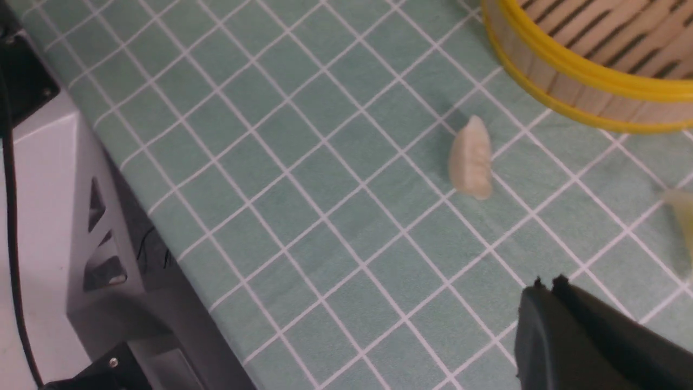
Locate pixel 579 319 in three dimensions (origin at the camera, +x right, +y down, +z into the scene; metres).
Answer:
(0.042, 0.022, 0.094)

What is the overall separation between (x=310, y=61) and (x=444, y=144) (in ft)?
0.435

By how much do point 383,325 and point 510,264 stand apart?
0.331 feet

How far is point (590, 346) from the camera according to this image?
0.280 ft

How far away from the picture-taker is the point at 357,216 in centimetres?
37.5

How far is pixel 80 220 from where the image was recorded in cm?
49.0

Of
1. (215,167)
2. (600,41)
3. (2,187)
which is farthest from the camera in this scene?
(2,187)

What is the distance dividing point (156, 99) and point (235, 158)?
9.3 centimetres

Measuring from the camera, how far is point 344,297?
364 mm

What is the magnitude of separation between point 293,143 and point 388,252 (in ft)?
0.385

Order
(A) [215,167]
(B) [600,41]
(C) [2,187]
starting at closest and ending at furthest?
(B) [600,41] < (A) [215,167] < (C) [2,187]

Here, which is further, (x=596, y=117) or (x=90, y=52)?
(x=90, y=52)

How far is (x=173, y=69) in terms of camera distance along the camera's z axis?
42.9 cm

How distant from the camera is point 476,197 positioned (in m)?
0.363

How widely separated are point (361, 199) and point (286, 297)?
9.3 centimetres

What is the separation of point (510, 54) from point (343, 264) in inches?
7.77

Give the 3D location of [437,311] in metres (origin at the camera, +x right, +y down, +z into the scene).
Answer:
(0.058, 0.077, 0.351)

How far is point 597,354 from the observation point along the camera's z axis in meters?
0.083

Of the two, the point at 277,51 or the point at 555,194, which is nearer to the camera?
the point at 555,194

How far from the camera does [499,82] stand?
1.242 feet

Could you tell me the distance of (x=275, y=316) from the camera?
1.211 feet

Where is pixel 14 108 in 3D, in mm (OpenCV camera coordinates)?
(-282, -79, 406)
